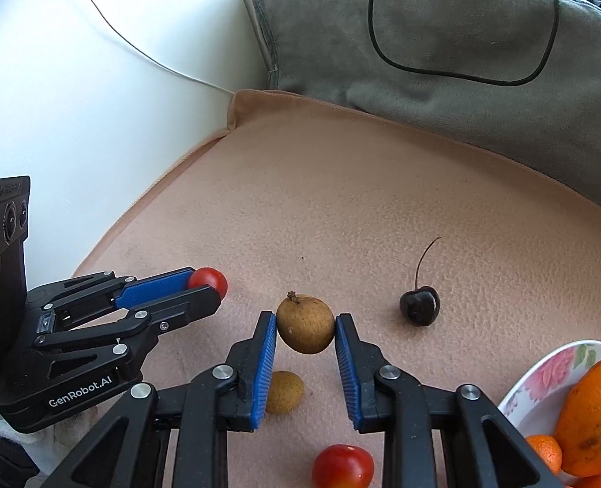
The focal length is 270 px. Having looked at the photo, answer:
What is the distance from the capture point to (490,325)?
14.0 cm

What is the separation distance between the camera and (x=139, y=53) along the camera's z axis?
21.2cm

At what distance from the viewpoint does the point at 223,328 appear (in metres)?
0.182

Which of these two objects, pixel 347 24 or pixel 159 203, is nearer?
pixel 347 24

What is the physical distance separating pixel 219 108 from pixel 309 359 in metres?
0.336

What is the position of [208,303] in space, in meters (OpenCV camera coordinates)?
(-0.053, 0.034, 0.148)

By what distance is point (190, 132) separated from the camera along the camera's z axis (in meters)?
0.321

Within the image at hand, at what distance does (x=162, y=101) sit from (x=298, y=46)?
18.1 centimetres

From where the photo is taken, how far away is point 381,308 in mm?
168

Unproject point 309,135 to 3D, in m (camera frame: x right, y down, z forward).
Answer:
(0.010, -0.125, 0.299)

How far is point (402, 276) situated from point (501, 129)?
16.1 cm

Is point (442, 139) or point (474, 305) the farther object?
point (442, 139)

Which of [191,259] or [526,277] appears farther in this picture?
[191,259]

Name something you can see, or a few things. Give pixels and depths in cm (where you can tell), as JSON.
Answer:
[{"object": "floral plate", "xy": [534, 384]}, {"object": "dark cherry", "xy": [419, 305], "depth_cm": 14.6}, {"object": "brown longan", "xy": [304, 325], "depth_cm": 11.1}, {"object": "white wall", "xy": [79, 128]}, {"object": "tomato", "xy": [212, 281], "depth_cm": 15.7}]

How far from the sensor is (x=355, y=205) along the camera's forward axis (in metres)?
0.224

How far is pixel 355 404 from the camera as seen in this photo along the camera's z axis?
7.0 centimetres

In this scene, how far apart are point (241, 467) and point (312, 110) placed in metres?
0.362

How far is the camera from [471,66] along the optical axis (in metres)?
0.161
